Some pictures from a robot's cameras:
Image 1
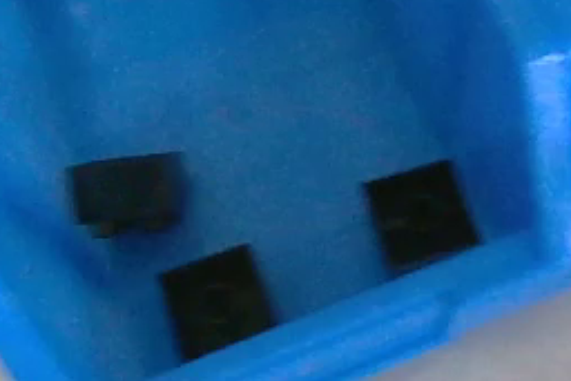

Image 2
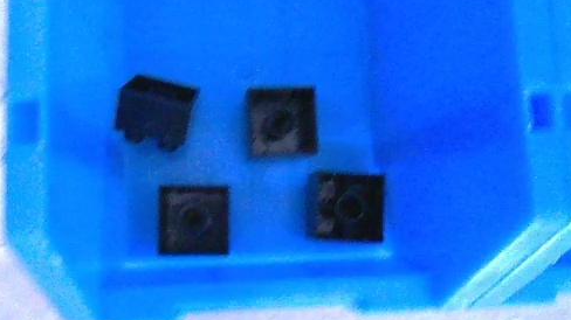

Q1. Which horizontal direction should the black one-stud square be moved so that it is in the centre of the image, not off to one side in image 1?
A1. Left.

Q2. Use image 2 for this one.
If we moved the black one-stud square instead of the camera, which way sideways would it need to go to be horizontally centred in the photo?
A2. Right.

